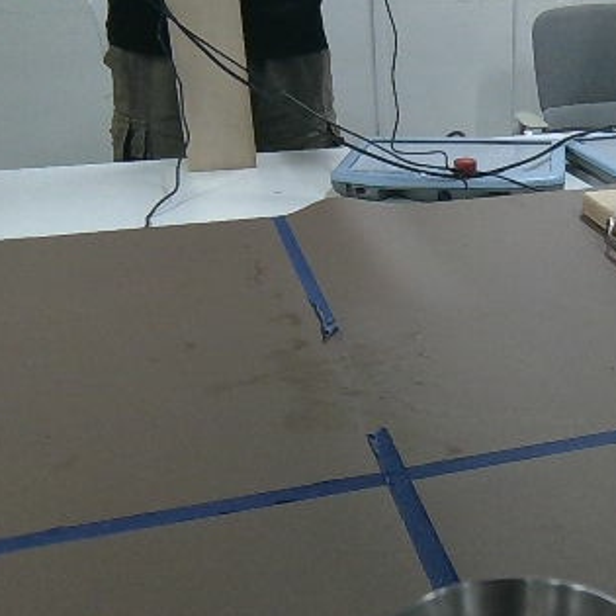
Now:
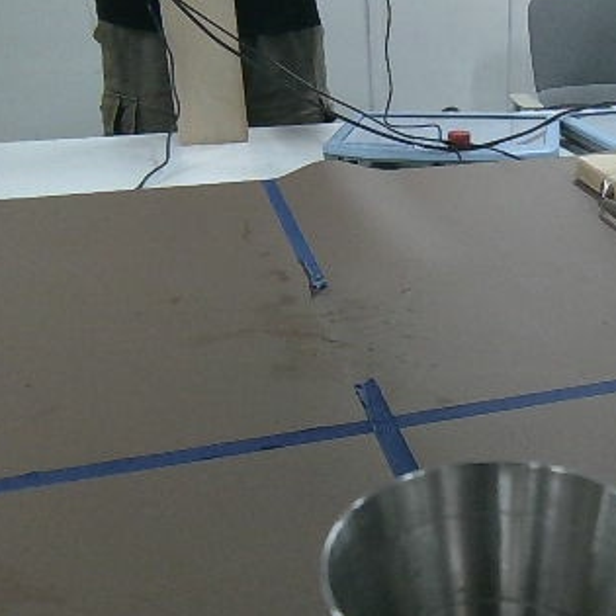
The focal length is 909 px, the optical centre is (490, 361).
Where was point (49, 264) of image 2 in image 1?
[66, 308]
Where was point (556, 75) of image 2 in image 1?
[560, 93]
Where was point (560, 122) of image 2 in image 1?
[565, 147]
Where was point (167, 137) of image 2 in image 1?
[176, 164]
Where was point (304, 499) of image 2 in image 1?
[319, 556]
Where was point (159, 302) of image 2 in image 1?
[174, 347]
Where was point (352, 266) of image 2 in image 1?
[363, 309]
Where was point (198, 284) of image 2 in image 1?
[212, 328]
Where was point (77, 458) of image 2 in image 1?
[98, 513]
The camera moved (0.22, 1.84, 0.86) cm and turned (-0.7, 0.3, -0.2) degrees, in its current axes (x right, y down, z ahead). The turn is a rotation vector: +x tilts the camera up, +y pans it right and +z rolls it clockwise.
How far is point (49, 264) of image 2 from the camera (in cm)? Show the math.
Same point in image 1: (66, 308)
Lens distortion: small
Without the rotation = (66, 308) rotated by (0.7, -0.3, 0.2) degrees = (60, 295)
Disparity in y = 295 - 264 = 31 px
Pixels from centre = 295 - 361 = -66 px
Depth = (focal length · move down - pixels from centre · move ahead) / disparity = (909 · 1.84 - (-66) · 0.86) / 31 = (1672.56 - (-56.76)) / 31 = 1729.32 / 31 = 55.8 cm
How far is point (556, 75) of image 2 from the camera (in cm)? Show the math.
Same point in image 1: (560, 93)
Lens distortion: small
Without the rotation = (560, 93) rotated by (0.7, -0.3, 0.2) degrees = (556, 81)
Disparity in y = 81 - 75 = 6 px, too small to triangulate
Depth by eye ≈ 237.4 cm
